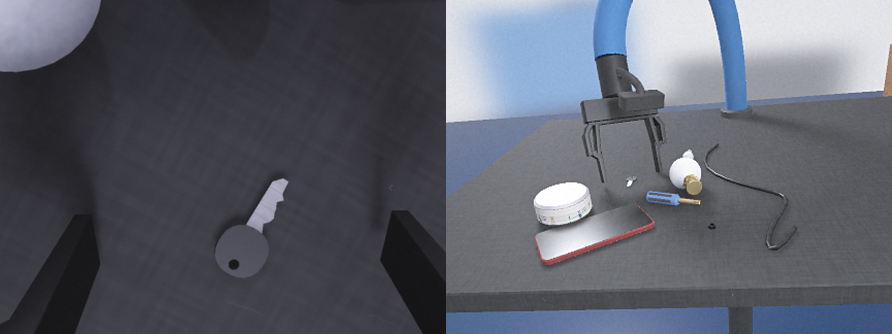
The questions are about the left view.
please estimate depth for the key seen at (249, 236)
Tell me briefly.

The key seen at (249, 236) lies at roughly 14.2 cm from the camera.

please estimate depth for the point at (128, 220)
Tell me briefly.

The point at (128, 220) lies at roughly 14.0 cm from the camera.

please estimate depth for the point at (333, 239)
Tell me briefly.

The point at (333, 239) lies at roughly 14.8 cm from the camera.

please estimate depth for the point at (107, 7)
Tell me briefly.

The point at (107, 7) lies at roughly 13.2 cm from the camera.

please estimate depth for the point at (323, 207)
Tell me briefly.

The point at (323, 207) lies at roughly 14.7 cm from the camera.

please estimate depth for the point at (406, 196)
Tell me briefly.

The point at (406, 196) lies at roughly 15.0 cm from the camera.

